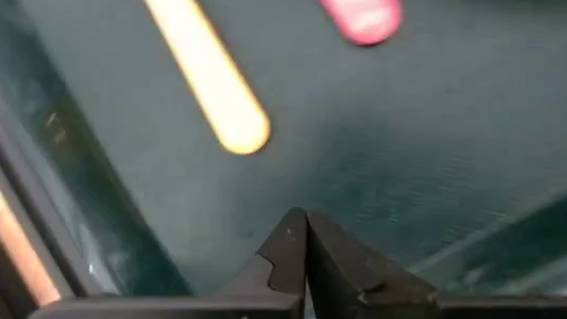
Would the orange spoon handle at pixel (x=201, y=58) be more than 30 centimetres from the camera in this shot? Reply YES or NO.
NO
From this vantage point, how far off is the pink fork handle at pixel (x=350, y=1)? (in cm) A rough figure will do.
13 centimetres
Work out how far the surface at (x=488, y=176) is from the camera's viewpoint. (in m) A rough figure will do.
0.13 metres
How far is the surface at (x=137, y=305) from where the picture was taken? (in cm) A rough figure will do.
3 centimetres
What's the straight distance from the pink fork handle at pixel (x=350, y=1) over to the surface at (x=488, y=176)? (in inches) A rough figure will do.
3 inches
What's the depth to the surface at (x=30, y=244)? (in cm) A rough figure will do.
15 centimetres
